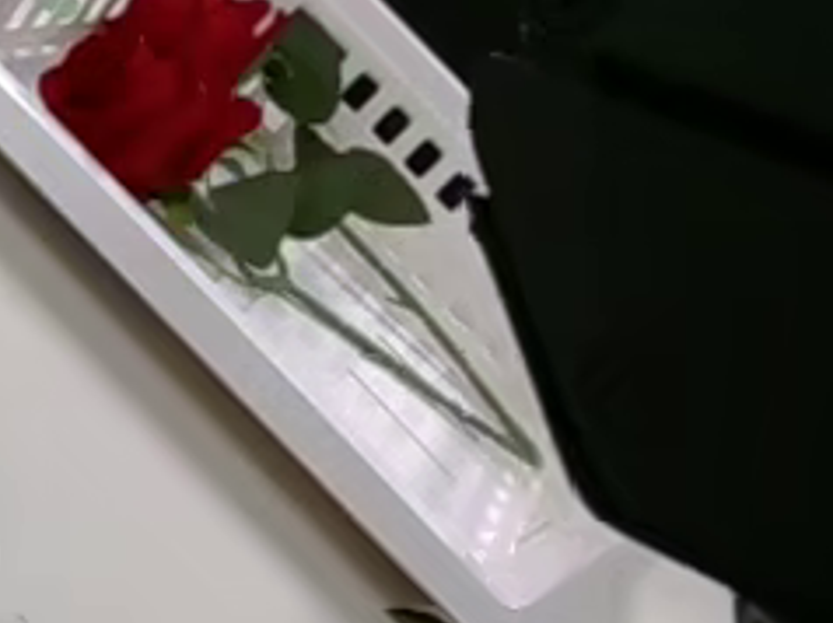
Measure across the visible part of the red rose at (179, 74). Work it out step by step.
Actual size ≈ 7.5 cm
Edges: (119, 14), (243, 138)
Apparent size = √((243 − 119)² + (138 − 14)²) = 175 px
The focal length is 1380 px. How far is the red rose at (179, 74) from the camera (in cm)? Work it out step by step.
Depth = focal length × actual size ÷ apparent size = 1380 × 7.5 ÷ 175 = 59.1 cm
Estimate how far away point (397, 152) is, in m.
0.750
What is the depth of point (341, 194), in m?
0.655
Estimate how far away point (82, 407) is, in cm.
48.1
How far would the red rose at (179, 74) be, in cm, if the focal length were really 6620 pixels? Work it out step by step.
Depth = focal length × actual size ÷ apparent size = 6620 × 7.5 ÷ 175 = 283.7 cm
